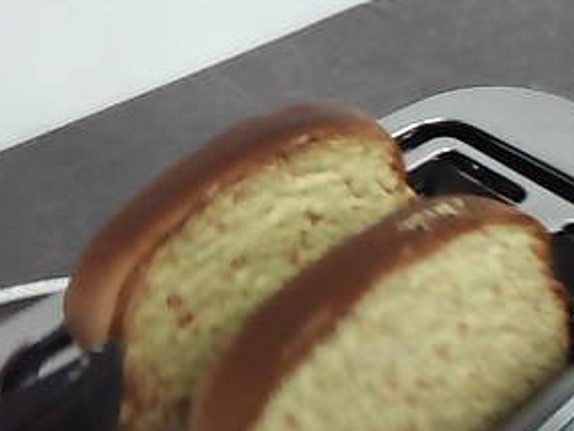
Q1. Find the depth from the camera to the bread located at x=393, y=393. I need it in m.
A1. 0.211 m

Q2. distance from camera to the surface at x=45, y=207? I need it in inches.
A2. 24.0 in

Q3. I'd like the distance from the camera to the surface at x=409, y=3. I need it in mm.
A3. 784 mm

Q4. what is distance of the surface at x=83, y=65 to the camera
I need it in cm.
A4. 66.4 cm

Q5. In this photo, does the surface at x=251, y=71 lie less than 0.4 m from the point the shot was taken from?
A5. no

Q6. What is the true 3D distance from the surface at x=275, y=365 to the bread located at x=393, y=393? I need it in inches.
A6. 1.3 in

